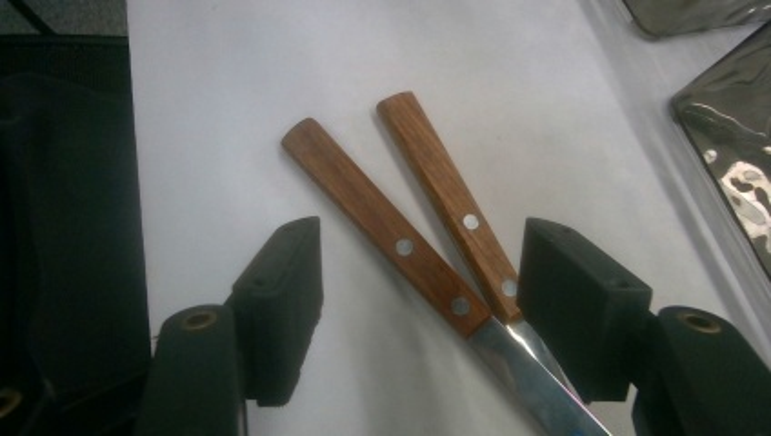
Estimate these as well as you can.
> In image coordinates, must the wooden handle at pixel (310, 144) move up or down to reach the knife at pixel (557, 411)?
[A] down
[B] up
A
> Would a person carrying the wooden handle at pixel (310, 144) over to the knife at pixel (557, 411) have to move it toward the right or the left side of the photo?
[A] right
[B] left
A
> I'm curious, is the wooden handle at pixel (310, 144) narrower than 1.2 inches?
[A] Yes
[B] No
A
